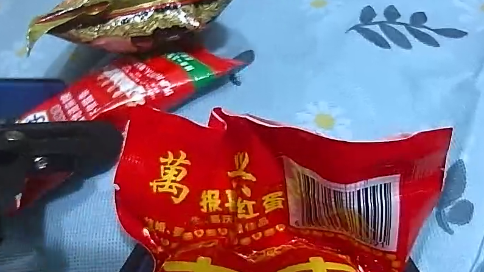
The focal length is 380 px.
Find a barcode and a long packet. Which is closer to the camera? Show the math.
Barcode: at (344, 205), depth ≈ 8.7 cm
Long packet: at (131, 93), depth ≈ 14.2 cm
Comparison: 8.7 < 14.2
Closer: barcode
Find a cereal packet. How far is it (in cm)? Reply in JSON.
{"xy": [143, 5], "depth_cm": 14.4}
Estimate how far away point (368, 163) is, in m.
0.08
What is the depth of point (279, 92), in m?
0.16
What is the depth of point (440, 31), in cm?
18.1
